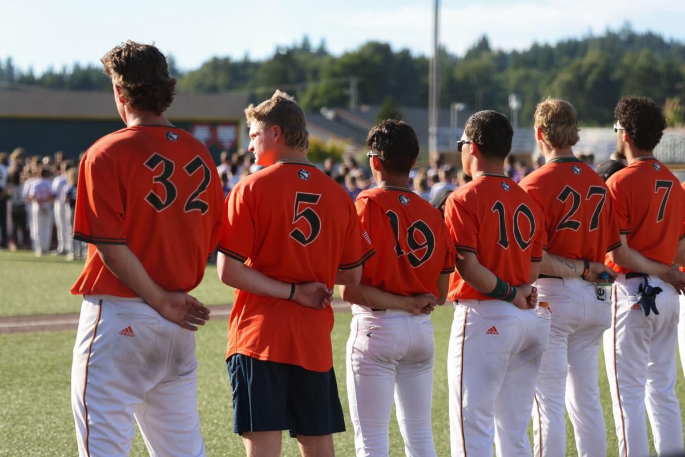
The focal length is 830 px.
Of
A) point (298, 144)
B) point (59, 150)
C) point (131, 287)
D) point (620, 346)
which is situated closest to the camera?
point (131, 287)

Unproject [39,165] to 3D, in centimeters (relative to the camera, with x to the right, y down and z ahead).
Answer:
(-757, -158, 2075)

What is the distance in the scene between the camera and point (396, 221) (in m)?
4.35

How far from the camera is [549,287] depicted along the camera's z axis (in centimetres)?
495

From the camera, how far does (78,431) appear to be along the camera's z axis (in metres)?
3.42

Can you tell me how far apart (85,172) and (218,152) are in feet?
132

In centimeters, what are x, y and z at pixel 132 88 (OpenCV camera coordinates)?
(-88, -58, 346)

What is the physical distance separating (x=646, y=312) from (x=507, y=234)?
4.29 feet

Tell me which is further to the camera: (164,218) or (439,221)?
(439,221)

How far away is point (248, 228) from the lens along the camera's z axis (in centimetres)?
387

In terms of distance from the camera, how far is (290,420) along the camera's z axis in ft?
13.1

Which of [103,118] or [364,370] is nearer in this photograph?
[364,370]

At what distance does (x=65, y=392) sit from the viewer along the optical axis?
24.6ft

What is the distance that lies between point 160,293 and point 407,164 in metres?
1.60

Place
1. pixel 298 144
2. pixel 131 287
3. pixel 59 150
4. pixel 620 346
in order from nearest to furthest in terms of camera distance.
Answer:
pixel 131 287, pixel 298 144, pixel 620 346, pixel 59 150

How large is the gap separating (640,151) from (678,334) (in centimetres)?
141

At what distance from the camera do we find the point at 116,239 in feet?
10.9

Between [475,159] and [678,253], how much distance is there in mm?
2079

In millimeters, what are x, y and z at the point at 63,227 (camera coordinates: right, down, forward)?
(-6666, -34, 19812)

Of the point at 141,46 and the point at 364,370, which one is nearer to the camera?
the point at 141,46

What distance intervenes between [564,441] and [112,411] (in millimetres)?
2752

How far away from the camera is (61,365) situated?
336 inches

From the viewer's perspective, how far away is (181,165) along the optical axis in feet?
11.5
